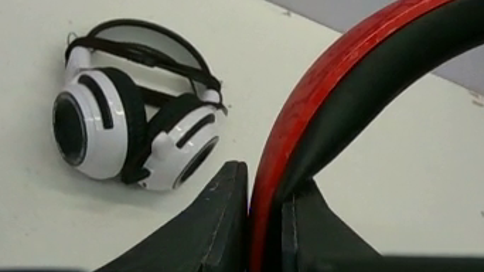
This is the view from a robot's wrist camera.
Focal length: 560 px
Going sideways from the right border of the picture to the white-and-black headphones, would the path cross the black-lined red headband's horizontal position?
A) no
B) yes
B) yes
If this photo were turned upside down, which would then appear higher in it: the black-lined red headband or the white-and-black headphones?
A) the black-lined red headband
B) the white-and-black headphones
B) the white-and-black headphones
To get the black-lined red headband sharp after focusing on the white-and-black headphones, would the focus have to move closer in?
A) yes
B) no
A) yes
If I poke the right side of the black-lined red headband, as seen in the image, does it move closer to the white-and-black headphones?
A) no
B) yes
B) yes
